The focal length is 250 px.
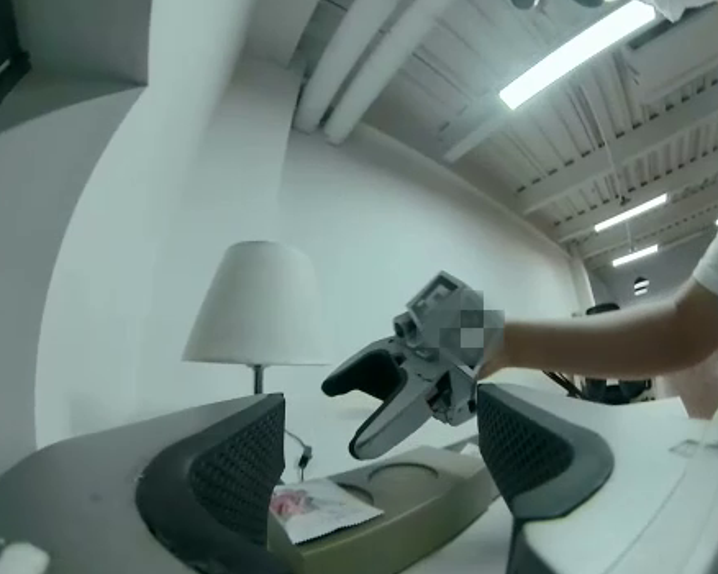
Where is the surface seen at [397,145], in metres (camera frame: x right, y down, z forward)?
(0.311, -1.178, 1.844)

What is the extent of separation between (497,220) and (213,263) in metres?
2.647

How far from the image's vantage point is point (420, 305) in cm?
26.1

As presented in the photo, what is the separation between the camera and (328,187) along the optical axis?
1462 millimetres

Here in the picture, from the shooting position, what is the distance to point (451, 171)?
210.0 centimetres

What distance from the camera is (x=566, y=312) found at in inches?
114.78

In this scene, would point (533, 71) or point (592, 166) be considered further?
point (592, 166)

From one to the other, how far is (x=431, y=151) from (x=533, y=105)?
1.045m

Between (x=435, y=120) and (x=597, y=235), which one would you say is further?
(x=597, y=235)

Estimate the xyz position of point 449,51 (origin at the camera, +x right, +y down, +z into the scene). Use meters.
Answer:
(0.654, -1.736, 1.297)

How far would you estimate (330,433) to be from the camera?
2.053 ft

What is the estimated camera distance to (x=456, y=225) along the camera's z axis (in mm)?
2000

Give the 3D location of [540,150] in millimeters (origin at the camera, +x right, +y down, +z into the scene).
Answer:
(1929, -1441, 2019)

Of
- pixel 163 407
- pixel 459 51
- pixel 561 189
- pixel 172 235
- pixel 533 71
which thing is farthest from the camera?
pixel 561 189

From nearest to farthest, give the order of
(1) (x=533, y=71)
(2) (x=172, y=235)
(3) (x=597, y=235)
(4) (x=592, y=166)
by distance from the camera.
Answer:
1. (2) (x=172, y=235)
2. (1) (x=533, y=71)
3. (4) (x=592, y=166)
4. (3) (x=597, y=235)

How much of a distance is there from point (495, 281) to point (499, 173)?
136.4 cm

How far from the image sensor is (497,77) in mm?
1430

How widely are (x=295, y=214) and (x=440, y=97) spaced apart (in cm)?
164.5

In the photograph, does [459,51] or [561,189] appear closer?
[459,51]

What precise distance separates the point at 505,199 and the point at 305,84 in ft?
8.218

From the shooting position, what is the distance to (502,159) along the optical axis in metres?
2.244

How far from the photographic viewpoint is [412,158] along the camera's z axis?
1.954 metres

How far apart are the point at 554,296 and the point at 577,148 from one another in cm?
190.1
